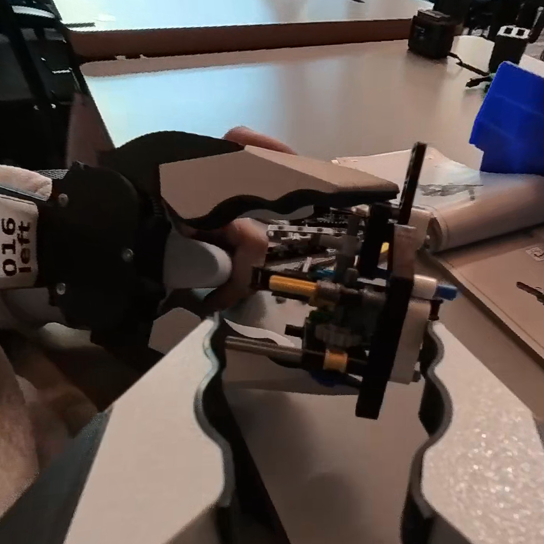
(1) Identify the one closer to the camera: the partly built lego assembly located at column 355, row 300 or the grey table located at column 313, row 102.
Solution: The partly built lego assembly
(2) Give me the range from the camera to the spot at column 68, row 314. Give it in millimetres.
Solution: 212 mm
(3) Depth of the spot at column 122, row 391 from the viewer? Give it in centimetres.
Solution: 26.9 cm
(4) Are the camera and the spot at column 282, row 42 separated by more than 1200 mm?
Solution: No
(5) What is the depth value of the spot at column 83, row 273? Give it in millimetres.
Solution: 209 mm
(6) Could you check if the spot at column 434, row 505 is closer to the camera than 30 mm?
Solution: No
